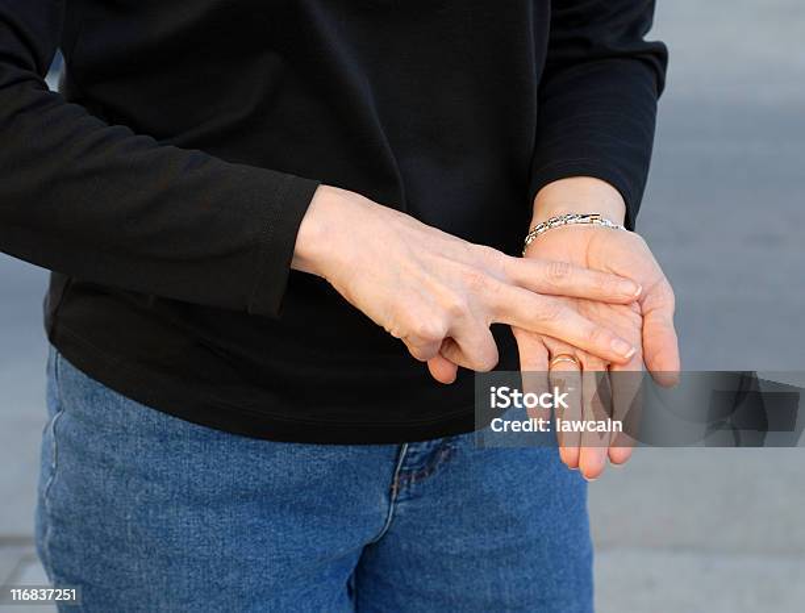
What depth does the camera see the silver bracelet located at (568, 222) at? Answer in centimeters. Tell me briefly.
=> The estimated depth of the silver bracelet located at (568, 222) from the camera is 107.2 centimeters.
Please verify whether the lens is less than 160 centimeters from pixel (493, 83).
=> Yep
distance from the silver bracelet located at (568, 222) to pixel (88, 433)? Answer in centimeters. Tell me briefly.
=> The real-world distance between the silver bracelet located at (568, 222) and pixel (88, 433) is approximately 33.3 centimeters.
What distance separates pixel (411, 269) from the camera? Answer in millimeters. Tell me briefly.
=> The distance from the camera to pixel (411, 269) is 956 millimeters.
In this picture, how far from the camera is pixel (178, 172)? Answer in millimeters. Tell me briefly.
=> The z-distance from the camera to pixel (178, 172) is 960 millimeters.
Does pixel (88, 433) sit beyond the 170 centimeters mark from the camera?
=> Nope
